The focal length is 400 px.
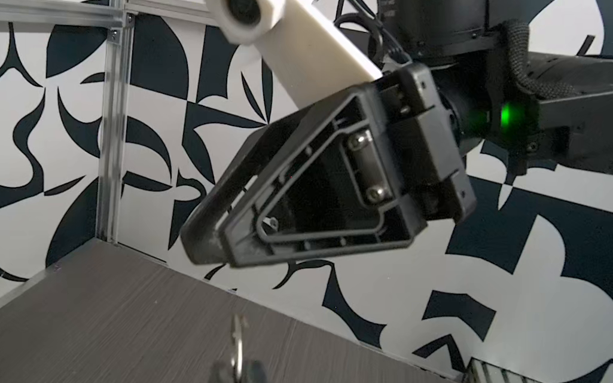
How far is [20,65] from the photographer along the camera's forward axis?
0.512m

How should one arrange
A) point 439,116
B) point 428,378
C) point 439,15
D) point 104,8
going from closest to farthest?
point 439,116, point 439,15, point 104,8, point 428,378

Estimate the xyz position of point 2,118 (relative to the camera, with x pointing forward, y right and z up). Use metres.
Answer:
(0.507, -0.441, 0.099)

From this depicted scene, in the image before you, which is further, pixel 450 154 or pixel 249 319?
pixel 249 319

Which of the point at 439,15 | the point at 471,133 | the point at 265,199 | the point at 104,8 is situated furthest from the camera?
the point at 104,8

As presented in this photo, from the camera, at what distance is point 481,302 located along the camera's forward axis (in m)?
0.732

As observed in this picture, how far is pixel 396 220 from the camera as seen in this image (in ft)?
0.580

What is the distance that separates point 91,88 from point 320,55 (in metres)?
0.636

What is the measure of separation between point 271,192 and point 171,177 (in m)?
0.666

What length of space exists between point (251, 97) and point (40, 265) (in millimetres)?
477

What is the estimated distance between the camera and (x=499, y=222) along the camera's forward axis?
2.258ft

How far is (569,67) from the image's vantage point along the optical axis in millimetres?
246

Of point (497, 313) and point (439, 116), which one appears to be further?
point (497, 313)

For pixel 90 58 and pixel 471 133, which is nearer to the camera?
pixel 471 133

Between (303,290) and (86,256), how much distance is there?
0.417 m

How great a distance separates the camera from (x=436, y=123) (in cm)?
17.3

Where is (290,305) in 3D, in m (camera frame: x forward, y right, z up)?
(0.802, -0.038, -0.203)

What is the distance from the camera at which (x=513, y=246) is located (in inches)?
27.36

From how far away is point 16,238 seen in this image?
0.591m

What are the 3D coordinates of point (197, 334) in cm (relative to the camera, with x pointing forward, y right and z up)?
(62.1, -17.3, -20.7)

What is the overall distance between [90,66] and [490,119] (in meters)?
0.655

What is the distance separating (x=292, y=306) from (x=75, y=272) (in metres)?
0.409

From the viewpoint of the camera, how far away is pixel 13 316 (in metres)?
0.540
